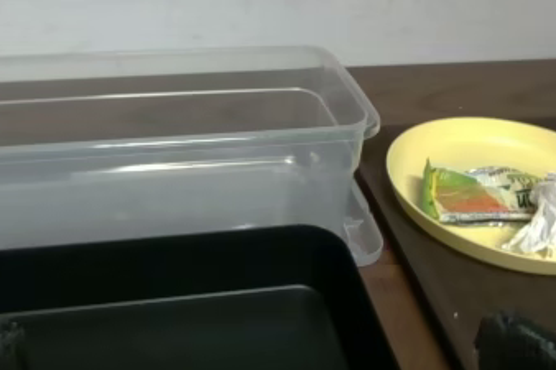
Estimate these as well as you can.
Query: Placing a thin print of this photo face down on a lightbox and looking down through the paper, which side would the yellow plate at (x=466, y=143) appear on: right or left?
Result: left
Query: If I pad the canvas so the yellow plate at (x=466, y=143) ends up centred, which side needs the extra padding, left or right?
Result: right
